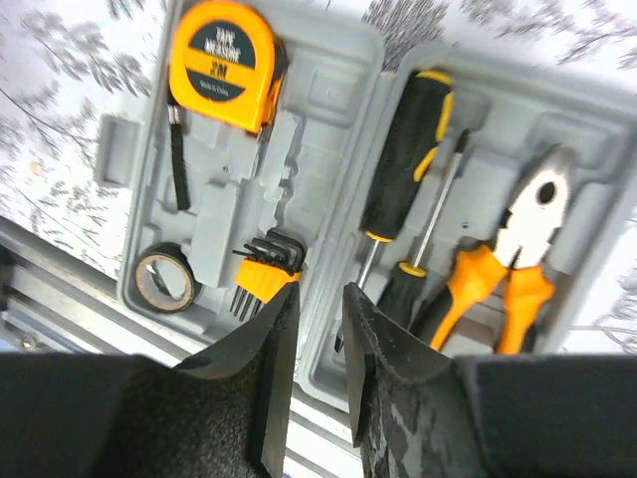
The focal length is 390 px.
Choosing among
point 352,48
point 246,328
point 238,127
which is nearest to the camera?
point 246,328

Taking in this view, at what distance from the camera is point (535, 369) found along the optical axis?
0.033 metres

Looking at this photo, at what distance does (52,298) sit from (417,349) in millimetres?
315

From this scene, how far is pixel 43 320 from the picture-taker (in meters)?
0.305

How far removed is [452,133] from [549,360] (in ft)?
0.590

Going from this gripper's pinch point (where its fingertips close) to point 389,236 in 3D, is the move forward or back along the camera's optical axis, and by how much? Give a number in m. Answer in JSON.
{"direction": "forward", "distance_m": 0.051}

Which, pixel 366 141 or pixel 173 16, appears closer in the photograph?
pixel 366 141

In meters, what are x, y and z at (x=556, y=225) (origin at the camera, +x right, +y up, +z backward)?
(0.109, 0.008, -0.179)

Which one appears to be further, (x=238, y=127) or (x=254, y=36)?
(x=238, y=127)

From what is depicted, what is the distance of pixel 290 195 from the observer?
0.225m

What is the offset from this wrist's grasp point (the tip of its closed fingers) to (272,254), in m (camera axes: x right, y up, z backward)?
(-0.029, 0.012, -0.083)

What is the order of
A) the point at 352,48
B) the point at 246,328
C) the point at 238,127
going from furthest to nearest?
the point at 238,127, the point at 352,48, the point at 246,328

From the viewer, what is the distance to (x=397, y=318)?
20.9 centimetres

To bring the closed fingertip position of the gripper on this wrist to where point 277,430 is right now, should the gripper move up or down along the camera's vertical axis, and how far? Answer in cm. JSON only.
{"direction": "down", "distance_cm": 2.0}

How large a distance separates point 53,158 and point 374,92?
0.758 feet

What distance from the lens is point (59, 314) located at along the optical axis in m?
0.302

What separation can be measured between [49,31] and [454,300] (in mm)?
302

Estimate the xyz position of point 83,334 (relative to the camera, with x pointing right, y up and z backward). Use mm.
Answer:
(-185, -70, -299)

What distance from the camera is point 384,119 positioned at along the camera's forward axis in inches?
7.45

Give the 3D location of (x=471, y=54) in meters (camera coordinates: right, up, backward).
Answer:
(0.071, 0.090, -0.183)

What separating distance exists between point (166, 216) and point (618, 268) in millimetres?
257

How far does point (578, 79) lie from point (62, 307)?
366 millimetres

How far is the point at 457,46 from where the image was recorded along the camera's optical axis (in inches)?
7.73

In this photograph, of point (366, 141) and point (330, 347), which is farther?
point (330, 347)

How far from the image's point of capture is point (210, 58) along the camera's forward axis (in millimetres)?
201

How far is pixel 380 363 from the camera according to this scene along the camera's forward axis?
7.3 centimetres

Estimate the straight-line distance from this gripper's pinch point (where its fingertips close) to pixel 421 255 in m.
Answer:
0.077
